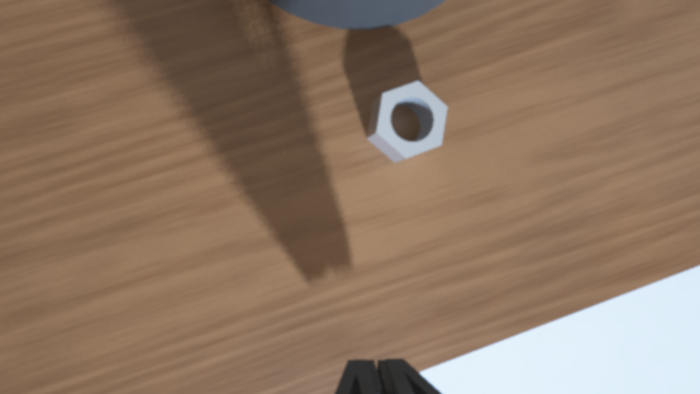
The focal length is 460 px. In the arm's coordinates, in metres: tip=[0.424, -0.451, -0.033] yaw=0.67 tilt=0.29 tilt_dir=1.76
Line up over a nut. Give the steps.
Nut: pixel (424, 113)
Spot straight below the gripper: (362, 355)
Gap right in the picture ≈ 0.019 m
Gap up in the picture ≈ 0.072 m
Picture right, in the arm's axes = (cos(yaw), sin(yaw)) = (cos(0.67), sin(0.67)) = (0.784, 0.621)
Picture up, in the arm's axes = (-sin(yaw), cos(yaw)) = (-0.621, 0.784)
Move = gap right × picture right + gap up × picture up = 0.019 × (0.784, 0.621) + 0.072 × (-0.621, 0.784) = (-0.030, 0.068) m
Goal = tip + move = (0.424, -0.451) + (-0.030, 0.068) = (0.394, -0.383) m
Distance to move = √((-0.030)² + 0.068²) = 0.074 m
Already lined up (within 0.02 m)? 0.074 ≥ 0.02, so no
